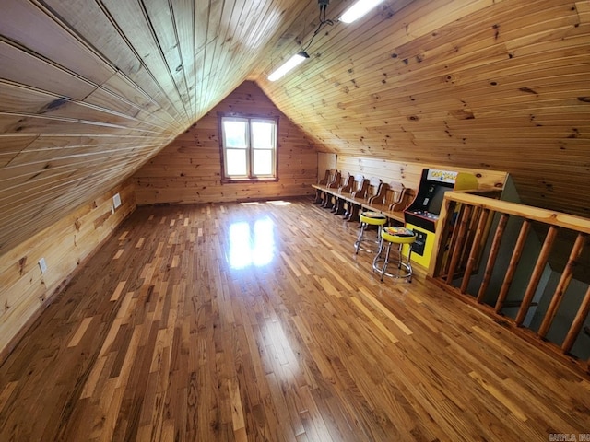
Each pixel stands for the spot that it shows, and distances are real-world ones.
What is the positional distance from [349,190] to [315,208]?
0.87 metres

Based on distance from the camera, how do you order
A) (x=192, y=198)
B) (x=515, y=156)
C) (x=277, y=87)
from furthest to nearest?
1. (x=192, y=198)
2. (x=277, y=87)
3. (x=515, y=156)

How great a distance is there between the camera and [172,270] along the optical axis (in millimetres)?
2857

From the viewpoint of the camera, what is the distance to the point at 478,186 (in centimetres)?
298

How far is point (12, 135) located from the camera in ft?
1.69

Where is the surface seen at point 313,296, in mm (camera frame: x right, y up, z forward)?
(186, -749, 2432)

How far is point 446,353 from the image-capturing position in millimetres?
1805

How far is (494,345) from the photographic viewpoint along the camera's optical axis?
6.17ft

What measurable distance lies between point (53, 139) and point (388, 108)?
10.2 feet

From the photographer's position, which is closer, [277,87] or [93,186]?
[93,186]

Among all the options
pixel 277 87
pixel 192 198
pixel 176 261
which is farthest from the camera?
pixel 192 198

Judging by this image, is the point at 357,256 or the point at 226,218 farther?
the point at 226,218

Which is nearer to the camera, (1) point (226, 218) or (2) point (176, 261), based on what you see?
(2) point (176, 261)

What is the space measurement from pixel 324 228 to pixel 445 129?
235 centimetres

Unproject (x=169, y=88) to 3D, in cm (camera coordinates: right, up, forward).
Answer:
(-62, 65, 122)

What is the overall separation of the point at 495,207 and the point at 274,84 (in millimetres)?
4124

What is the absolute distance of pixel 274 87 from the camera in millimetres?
4863

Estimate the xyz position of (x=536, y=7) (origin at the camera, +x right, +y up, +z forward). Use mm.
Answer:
(1342, 1184, 1369)

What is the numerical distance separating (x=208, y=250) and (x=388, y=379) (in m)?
2.60

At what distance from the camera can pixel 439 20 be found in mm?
1743

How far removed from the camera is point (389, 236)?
2689 millimetres

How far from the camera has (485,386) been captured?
5.14 ft

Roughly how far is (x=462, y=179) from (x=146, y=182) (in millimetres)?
5712
